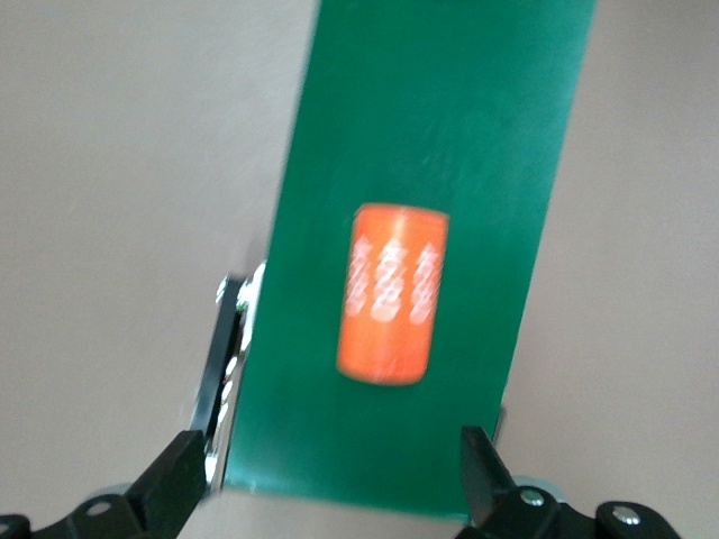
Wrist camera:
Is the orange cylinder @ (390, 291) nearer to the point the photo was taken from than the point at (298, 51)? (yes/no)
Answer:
Yes.
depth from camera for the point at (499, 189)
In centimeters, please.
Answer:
The point at (499, 189) sits about 23.9 cm away.
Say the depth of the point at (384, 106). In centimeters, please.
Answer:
I'd estimate 23.5 cm.
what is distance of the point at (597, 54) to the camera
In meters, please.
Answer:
0.311 m or so.
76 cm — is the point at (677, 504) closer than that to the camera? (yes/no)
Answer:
Yes.
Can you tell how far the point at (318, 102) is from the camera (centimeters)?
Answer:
Estimated at 23.4 cm.
